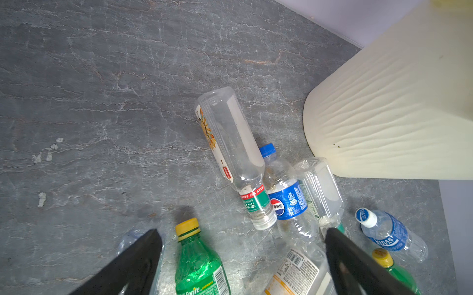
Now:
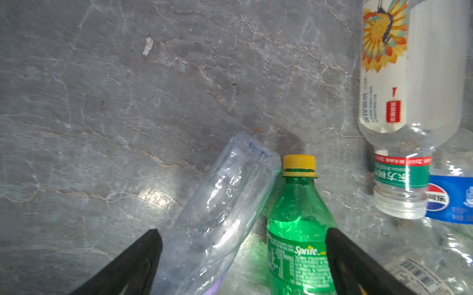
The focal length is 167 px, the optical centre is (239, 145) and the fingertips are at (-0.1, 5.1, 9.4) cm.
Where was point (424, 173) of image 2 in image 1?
[263, 197]
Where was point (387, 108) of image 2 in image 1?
[224, 170]
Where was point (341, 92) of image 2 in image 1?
[207, 161]
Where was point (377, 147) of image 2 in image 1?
[236, 190]
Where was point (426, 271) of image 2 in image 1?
[297, 253]
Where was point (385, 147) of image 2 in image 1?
[238, 190]
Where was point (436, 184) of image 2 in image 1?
[274, 198]
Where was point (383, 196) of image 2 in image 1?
[254, 220]
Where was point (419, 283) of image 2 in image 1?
[293, 265]
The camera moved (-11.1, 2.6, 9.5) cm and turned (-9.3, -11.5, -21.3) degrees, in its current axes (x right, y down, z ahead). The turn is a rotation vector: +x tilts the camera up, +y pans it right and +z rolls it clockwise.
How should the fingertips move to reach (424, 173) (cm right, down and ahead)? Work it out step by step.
Match in image 1: (263, 197)
Lens distortion: small
Corrected for the turn = (263, 197) rotated by (9.3, 11.5, 21.3) degrees = (280, 182)
Disparity in x = 280 - 424 = -144 px
Pixels from centre = 280 - 239 = 41 px
Depth = (focal length · move right - pixels from centre · move ahead) / disparity = (167 · (-11.1) - 41 · 9.5) / (-144) = (-1853.7 - 389.5) / (-144) = -2243.2 / (-144) = 15.6 cm
Right of the camera ≈ 17.4 cm
Down from the camera ≈ 2.5 cm
Offset = (right, down, depth) - fingertips = (17.4, 2.5, 15.6) - (-0.1, 5.1, 9.4) = (17.5, -2.6, 6.2) cm
Between the fingers? no
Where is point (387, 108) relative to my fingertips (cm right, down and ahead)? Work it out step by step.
Match in image 1: (224, 170)
Lens distortion: small
Corrected for the turn = (224, 170) rotated by (9.3, 11.5, 21.3) degrees = (254, 142)
Disparity in x = 254 - 387 = -133 px
Pixels from centre = 254 - 239 = 15 px
Depth = (focal length · move right - pixels from centre · move ahead) / disparity = (167 · (-11.1) - 15 · 9.5) / (-133) = (-1853.7 - 142.5) / (-133) = -1996.2 / (-133) = 15.0 cm
Right of the camera ≈ 13.3 cm
Down from the camera ≈ -3.1 cm
Offset = (right, down, depth) - fingertips = (13.3, -3.1, 15.0) - (-0.1, 5.1, 9.4) = (13.4, -8.2, 5.6) cm
Between the fingers? no
